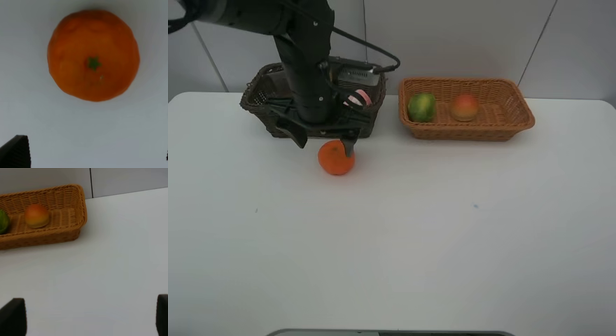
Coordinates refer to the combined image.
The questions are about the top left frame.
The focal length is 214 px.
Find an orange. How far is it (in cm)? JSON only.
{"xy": [92, 55], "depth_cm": 15.3}
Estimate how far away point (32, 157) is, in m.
0.26
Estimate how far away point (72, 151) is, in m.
0.25
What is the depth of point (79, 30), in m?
0.15
